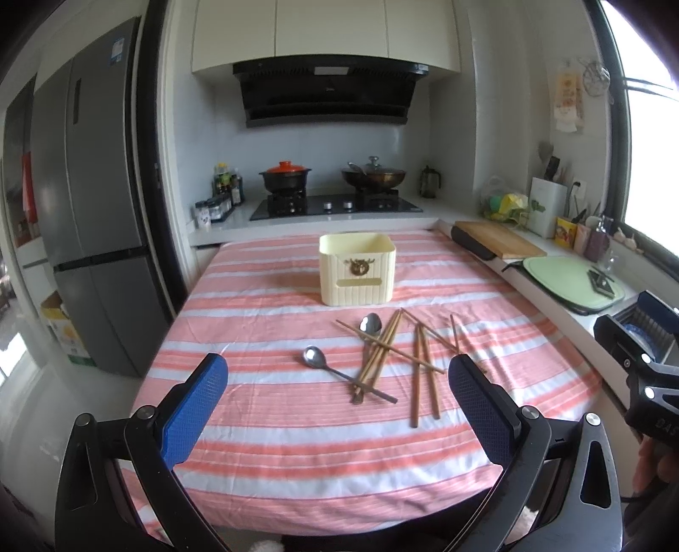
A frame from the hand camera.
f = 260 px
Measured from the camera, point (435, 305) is 57.2 centimetres away.
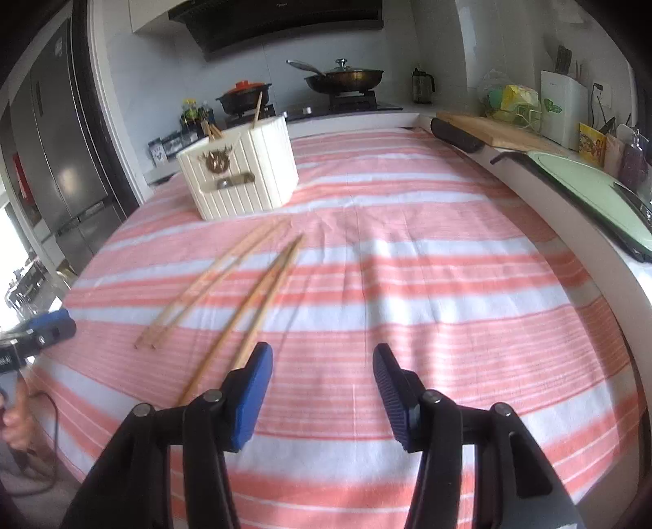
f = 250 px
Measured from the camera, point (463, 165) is 39.2 centimetres away.
